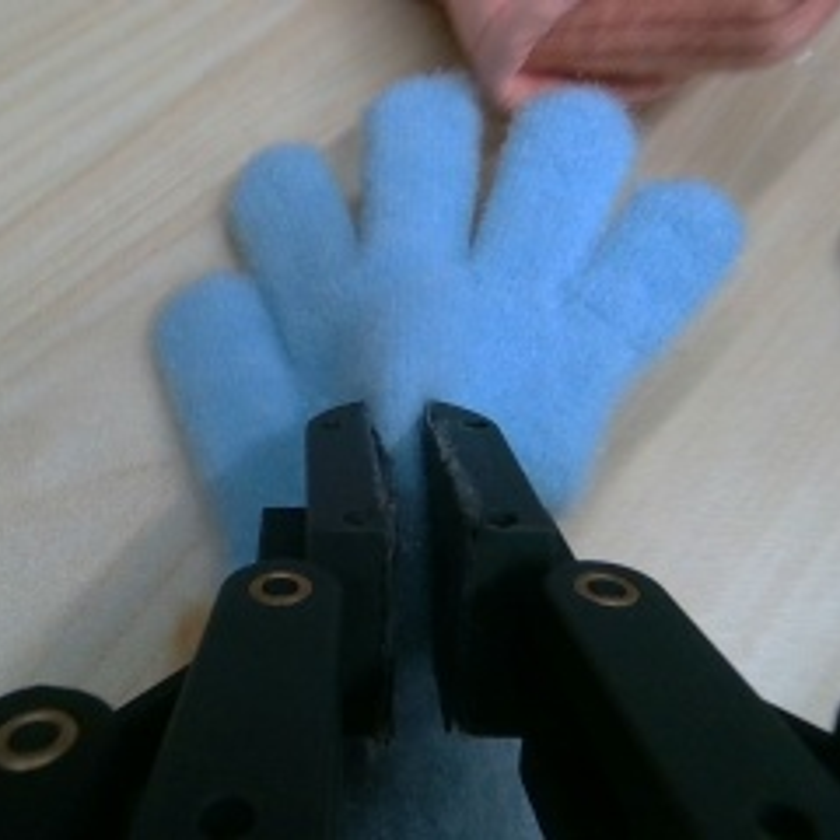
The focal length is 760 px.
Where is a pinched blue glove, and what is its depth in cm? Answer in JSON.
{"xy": [397, 309], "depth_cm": 11.2}
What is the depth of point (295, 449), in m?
0.105
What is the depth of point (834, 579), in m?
0.125
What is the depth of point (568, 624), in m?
0.067
